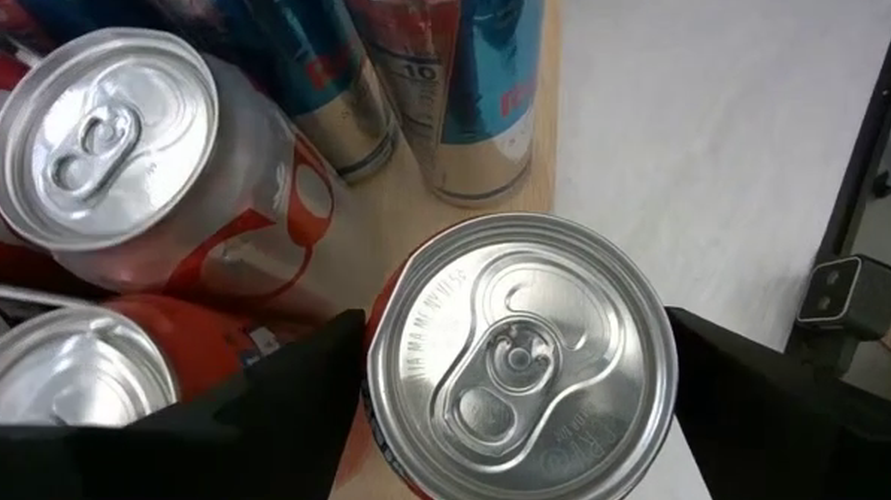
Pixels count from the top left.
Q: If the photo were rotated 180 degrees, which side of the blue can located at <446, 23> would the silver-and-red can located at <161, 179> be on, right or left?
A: right
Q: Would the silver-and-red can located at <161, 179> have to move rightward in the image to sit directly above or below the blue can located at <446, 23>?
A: yes
